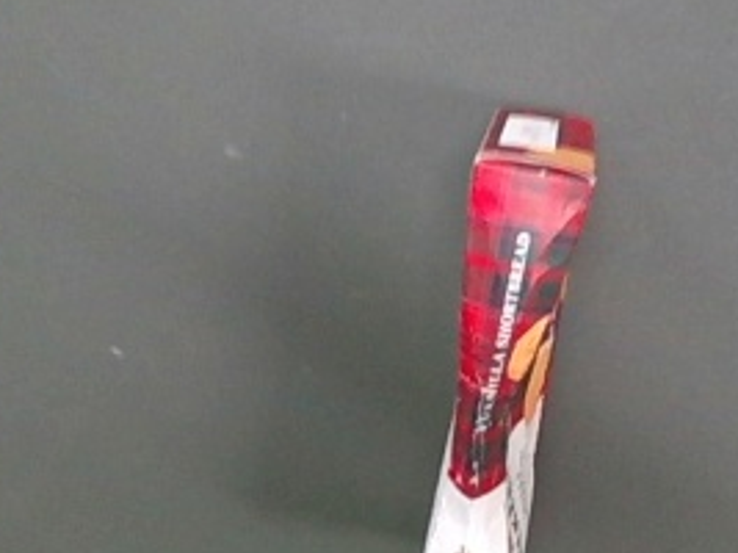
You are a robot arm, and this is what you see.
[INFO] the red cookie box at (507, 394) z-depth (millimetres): 377
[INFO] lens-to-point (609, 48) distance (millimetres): 441
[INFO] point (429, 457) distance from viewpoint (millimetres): 508
